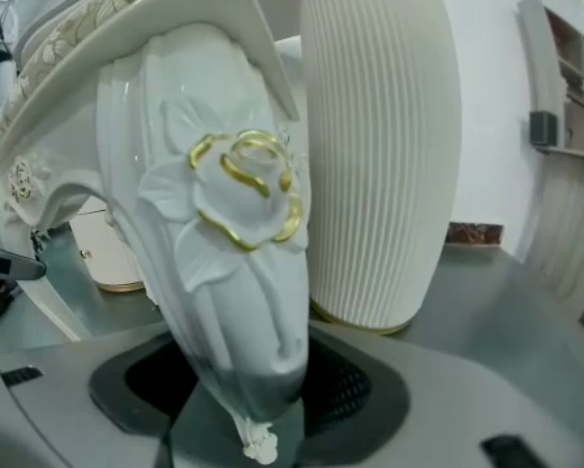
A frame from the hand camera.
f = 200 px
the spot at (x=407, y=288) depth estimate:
256 mm
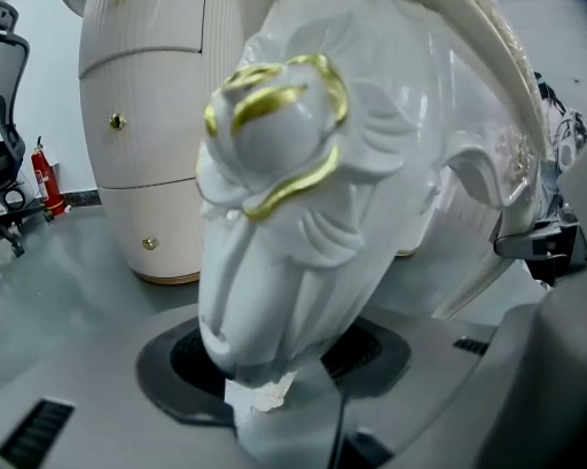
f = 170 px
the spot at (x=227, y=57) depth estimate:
136 mm
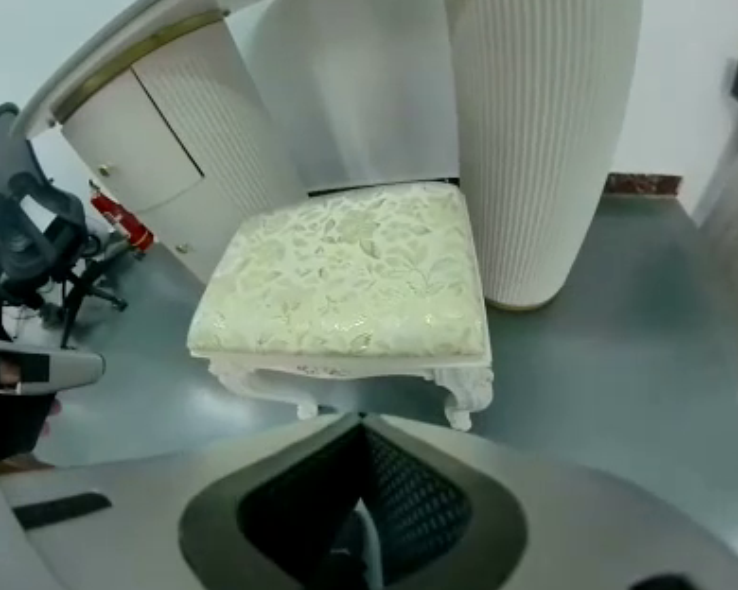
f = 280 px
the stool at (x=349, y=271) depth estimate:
313 mm
